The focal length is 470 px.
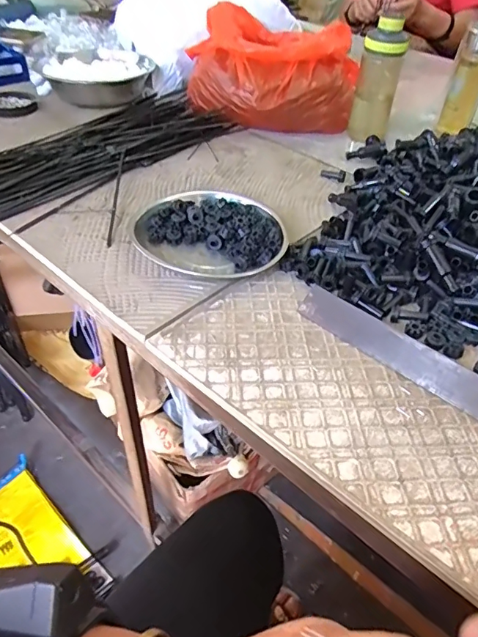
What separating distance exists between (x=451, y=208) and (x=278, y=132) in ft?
1.337

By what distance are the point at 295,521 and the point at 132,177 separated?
876mm

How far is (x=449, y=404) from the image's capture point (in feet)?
1.417

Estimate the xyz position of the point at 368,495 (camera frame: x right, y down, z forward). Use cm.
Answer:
(10.0, 13.7, 36.0)

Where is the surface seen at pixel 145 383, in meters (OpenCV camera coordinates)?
(-0.187, 0.129, 0.940)

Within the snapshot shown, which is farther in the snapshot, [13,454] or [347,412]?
[13,454]

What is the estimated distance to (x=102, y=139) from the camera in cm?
76.9

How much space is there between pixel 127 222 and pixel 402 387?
1.311 ft

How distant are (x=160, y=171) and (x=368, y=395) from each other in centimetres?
49.3

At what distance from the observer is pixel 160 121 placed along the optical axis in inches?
32.71

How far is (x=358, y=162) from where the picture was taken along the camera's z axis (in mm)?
811

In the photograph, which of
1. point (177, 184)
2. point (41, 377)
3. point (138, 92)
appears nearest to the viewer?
point (177, 184)

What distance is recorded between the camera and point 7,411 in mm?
1358

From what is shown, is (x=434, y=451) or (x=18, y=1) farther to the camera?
(x=18, y=1)

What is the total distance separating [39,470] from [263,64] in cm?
108.0

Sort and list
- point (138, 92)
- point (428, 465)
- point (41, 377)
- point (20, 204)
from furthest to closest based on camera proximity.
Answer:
point (41, 377), point (138, 92), point (20, 204), point (428, 465)

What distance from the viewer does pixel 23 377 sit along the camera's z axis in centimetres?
129.0

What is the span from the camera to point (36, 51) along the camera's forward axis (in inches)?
45.72

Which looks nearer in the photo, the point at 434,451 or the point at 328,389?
the point at 434,451

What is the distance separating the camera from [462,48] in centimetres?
82.6

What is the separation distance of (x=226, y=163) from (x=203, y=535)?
565mm

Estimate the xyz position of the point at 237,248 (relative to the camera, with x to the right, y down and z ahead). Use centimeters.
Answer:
(-0.1, -8.5, 57.3)

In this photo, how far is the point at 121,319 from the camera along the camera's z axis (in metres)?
0.495
